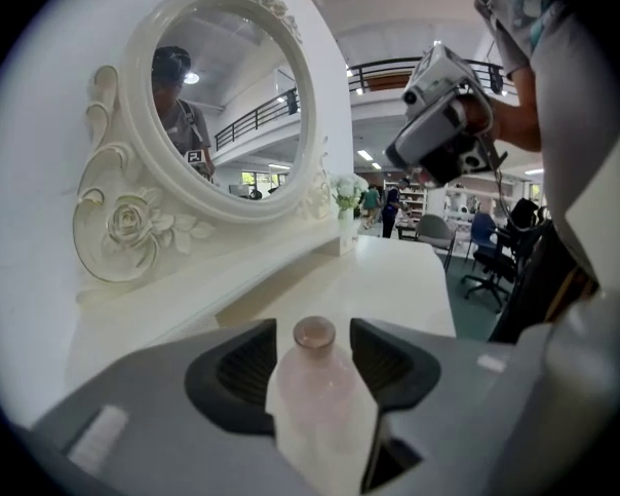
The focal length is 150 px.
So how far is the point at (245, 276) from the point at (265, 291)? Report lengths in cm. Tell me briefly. The Euclidean distance from the point at (245, 276) to the point at (265, 291) measures 13.1 centimeters.
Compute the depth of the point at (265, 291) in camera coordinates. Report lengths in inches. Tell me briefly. Seen from the camera, the point at (265, 291) lies at a depth of 12.9 inches.
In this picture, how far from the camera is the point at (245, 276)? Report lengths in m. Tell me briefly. Relative to the camera, the point at (245, 276) sits at a depth of 0.209 meters.
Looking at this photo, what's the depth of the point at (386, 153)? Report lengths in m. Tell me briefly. In this image, the depth of the point at (386, 153) is roughly 0.114 meters.
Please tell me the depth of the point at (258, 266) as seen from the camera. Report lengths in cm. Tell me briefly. The camera sees the point at (258, 266) at a depth of 23.9 centimeters.
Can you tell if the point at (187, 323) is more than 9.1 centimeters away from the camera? Yes.
